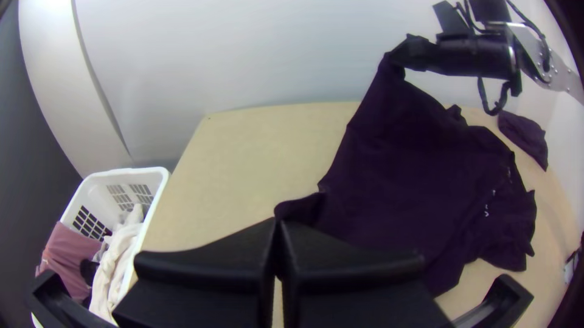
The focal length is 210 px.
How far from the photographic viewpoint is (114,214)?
53.8 centimetres

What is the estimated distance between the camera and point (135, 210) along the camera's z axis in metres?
0.51

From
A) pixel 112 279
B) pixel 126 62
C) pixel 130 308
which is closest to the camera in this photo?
pixel 130 308

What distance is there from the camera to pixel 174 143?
66.6 cm

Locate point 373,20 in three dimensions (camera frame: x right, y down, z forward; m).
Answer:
(0.252, -0.388, 0.406)

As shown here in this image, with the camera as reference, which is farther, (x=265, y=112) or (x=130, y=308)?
(x=265, y=112)

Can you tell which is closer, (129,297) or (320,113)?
(129,297)

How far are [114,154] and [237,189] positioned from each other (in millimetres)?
734

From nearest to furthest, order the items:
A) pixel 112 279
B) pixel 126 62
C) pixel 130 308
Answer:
pixel 130 308 < pixel 112 279 < pixel 126 62

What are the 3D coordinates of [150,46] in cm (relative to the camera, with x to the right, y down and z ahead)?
(-35.7, -34.3, 43.9)

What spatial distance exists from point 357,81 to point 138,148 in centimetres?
80.0

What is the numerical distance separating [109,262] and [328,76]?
0.69 metres

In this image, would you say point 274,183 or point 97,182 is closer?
point 274,183

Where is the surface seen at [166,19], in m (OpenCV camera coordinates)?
(-0.293, -0.394, 0.392)

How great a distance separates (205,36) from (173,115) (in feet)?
0.90

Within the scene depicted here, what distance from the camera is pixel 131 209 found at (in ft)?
1.78

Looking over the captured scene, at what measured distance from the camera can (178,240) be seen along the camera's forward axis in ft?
0.97

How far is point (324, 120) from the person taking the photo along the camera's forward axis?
48.7 cm

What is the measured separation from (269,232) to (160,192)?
390 millimetres

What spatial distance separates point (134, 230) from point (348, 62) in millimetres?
665

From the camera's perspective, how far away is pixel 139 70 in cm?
48.2

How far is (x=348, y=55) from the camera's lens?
1.580 ft

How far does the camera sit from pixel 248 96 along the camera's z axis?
56.4 centimetres
